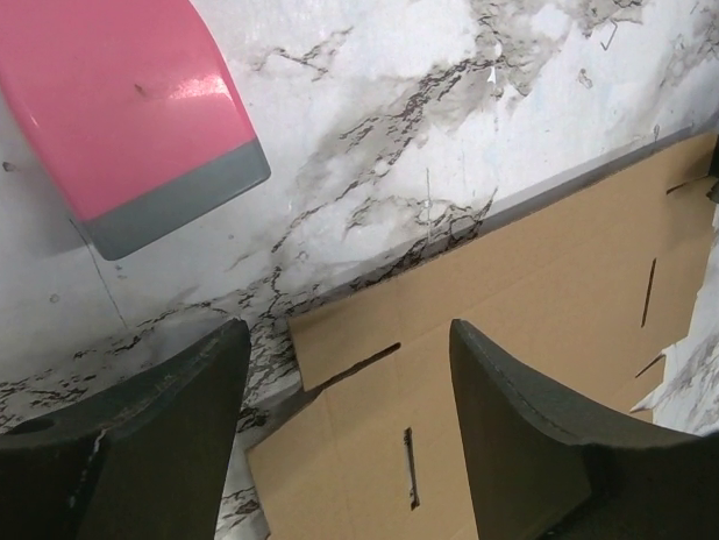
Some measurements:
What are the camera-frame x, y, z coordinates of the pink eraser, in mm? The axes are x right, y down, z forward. (-50, -36, 97)
